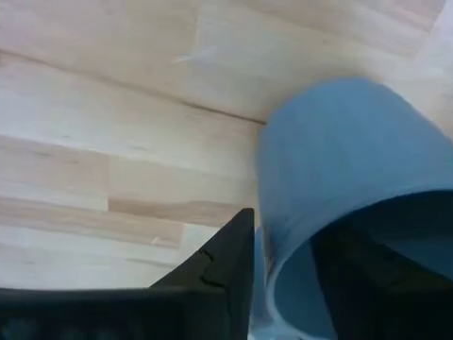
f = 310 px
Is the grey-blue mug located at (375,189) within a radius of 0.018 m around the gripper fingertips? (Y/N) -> N
